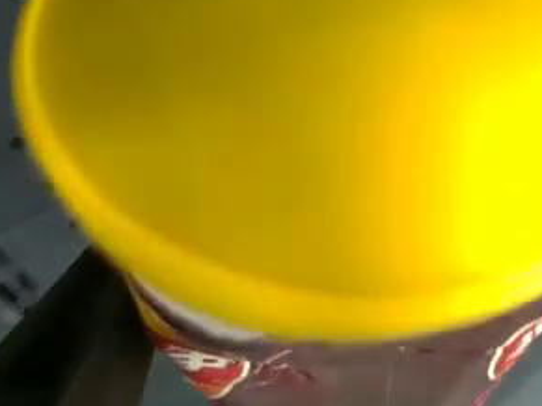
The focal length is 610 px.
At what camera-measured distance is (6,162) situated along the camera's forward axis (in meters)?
0.235

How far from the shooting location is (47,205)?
0.256 metres

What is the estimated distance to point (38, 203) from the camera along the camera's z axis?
25.4 cm

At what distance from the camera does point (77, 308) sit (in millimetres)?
94
